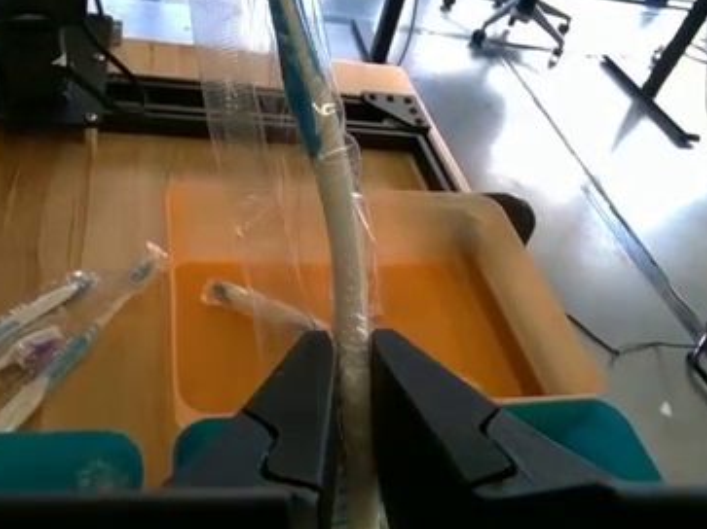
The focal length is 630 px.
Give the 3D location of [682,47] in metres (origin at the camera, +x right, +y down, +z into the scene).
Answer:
(1.457, -0.970, 2.898)

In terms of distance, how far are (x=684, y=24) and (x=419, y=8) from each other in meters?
1.218

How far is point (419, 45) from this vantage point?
2.961 metres

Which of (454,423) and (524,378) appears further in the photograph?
(524,378)

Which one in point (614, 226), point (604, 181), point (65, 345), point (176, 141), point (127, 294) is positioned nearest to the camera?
point (65, 345)

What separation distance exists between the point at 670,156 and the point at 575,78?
62.9 centimetres

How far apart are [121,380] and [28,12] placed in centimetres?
30.3

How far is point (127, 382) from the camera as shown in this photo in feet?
1.225

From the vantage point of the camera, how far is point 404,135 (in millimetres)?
627

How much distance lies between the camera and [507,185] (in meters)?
2.254

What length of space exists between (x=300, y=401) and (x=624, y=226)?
2.360 meters

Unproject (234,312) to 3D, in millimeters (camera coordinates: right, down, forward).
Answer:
(-83, 33, 433)

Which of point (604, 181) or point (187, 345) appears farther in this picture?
point (604, 181)

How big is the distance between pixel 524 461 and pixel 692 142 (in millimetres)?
3183

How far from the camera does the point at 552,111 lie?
2.762m

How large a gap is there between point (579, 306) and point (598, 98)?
1.511 m

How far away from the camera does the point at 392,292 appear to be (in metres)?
0.487

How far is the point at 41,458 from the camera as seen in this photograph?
27.9 centimetres

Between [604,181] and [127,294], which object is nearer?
[127,294]

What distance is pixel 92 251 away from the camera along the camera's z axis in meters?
0.439

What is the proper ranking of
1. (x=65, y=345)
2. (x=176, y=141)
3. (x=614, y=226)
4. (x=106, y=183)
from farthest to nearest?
(x=614, y=226) → (x=176, y=141) → (x=106, y=183) → (x=65, y=345)

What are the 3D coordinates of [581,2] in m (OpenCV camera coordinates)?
(1.317, -1.529, 3.735)

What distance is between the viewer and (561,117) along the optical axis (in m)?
2.750
